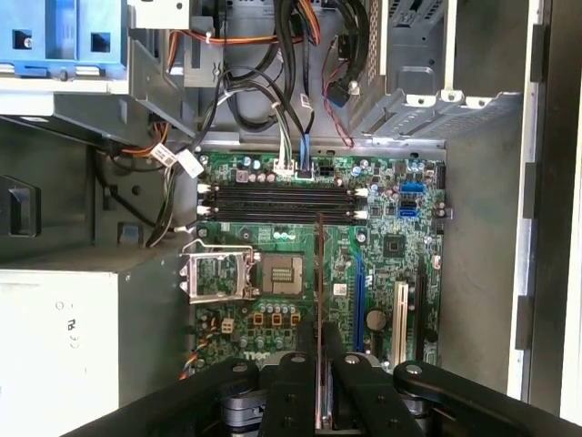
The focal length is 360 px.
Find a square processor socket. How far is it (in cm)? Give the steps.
Location: (282, 268)
Edge pixels: (262, 273), (302, 275)
Apparent span = sqrt((302 - 262)^2 + (275 - 273)^2) = 40 px
Real span ≈ 3.9 cm
Depth = focal length * real span / apparent span = 360 * 3.9 / 40 = 35.1 cm
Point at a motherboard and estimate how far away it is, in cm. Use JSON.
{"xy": [378, 209], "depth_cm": 35.1}
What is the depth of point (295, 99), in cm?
35.2
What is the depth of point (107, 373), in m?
0.218
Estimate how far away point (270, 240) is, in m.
0.354
